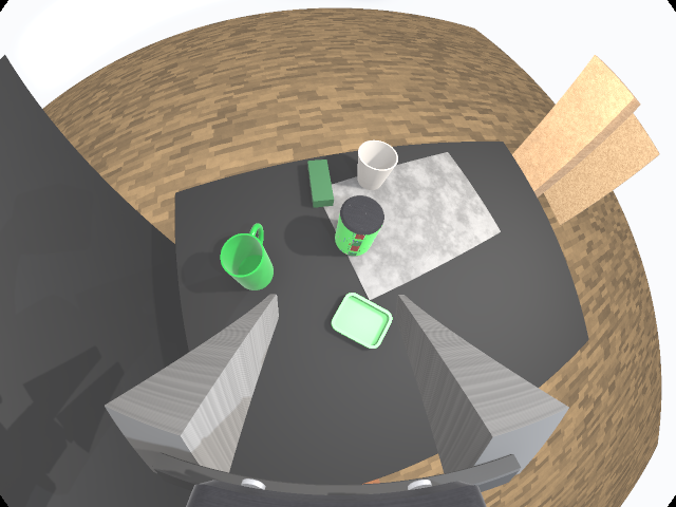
In the end effector frame, the vertical misalignment between the approach axis and the tray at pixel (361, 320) is 17.1cm down.
The arm brings its fingertips to the block by translating the gripper 3.6cm to the left, 7.5cm up and 41.4cm forward.
Compared with the jaws, the can is off to the right.
For alignment with the tray, the direction of travel is right.
Between the spot at pixel (466, 325) and the mug located at (247, 259), my fingertips are closest to the mug located at (247, 259).
The gripper's remaining advance to be level with the can is 27.3cm.
The approach-axis offset between the TCP and the tray is 28.5cm.
The remaining forward travel before the fingers are even with the spot at pixel (180, 277) is 29.9cm.
